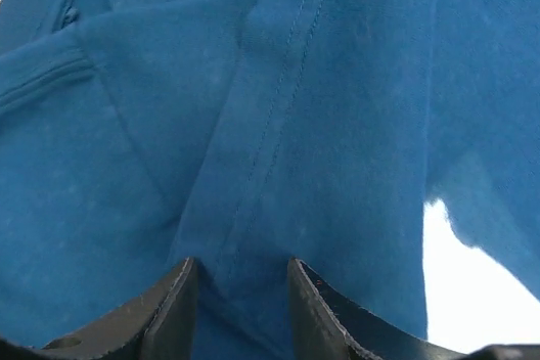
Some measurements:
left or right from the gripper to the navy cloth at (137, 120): left
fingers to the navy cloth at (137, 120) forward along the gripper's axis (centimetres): 4.5
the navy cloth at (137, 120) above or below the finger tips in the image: above
